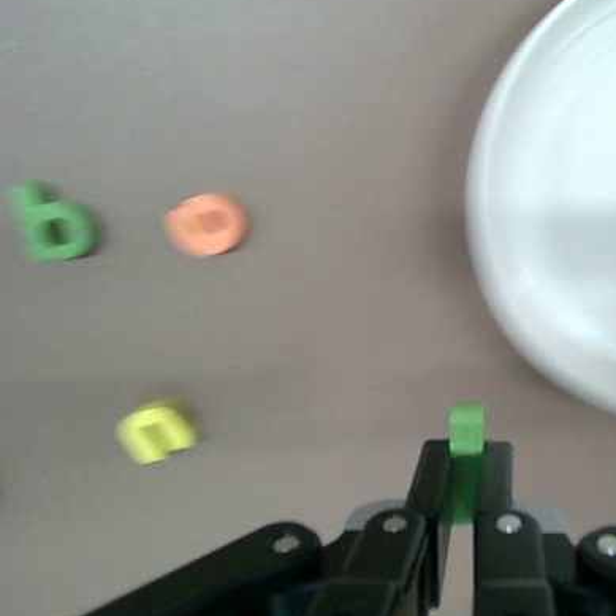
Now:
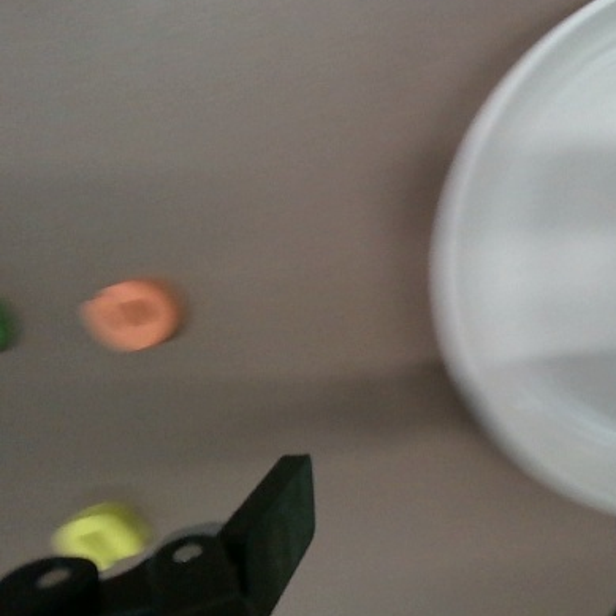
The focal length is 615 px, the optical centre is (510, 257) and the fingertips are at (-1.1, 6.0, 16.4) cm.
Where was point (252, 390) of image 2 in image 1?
[305, 297]
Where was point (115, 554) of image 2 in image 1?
[171, 444]
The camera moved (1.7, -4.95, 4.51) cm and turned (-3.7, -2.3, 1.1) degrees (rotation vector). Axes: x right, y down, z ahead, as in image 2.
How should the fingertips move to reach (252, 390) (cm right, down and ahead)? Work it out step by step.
Match in image 1: (305, 297)
Lens distortion: small
Without the rotation = (305, 297) rotated by (3.7, 2.3, -1.1) degrees = (333, 261)
Parallax in y = 261 - 390 = -129 px
Pixels from centre = 261 - 257 = 4 px
Depth = (focal length × move down - pixels from centre × move ahead) / parallax = (615 × (-4.95) - 4 × 4.51) / (-129) = (-3044.25 - 18.04) / (-129) = -3062.29 / (-129) = 23.7 cm
Right of the camera = (x - centre x) × depth / focal length = (252 - 510) × 23.7 / 615 = -9.9 cm
Down from the camera = (y - centre y) × depth / focal length = (390 - 257) × 23.7 / 615 = 5.1 cm
Offset = (right, down, depth) - fingertips = (-9.9, 5.1, 23.7) - (-1.1, 6.0, 16.4) = (-8.8, -0.9, 7.3) cm
Is that point where the fingertips would close? no
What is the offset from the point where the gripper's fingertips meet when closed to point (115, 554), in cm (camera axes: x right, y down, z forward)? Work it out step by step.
Match in image 1: (171, 444)
Lens distortion: small
Without the rotation = (171, 444) rotated by (3.7, 2.3, -1.1) degrees = (211, 404)
Parallax in y = 404 - 554 = -150 px
Pixels from centre = 404 - 257 = 147 px
Depth = (focal length × move down - pixels from centre × move ahead) / parallax = (615 × (-4.95) - 147 × 4.51) / (-150) = (-3044.25 - 662.97) / (-150) = -3707.22 / (-150) = 24.7 cm
Right of the camera ≈ -16.1 cm
Down from the camera ≈ 12.1 cm
Offset = (right, down, depth) - fingertips = (-16.1, 12.1, 24.7) - (-1.1, 6.0, 16.4) = (-15.0, 6.1, 8.3) cm
Is that point where the fingertips would close? no
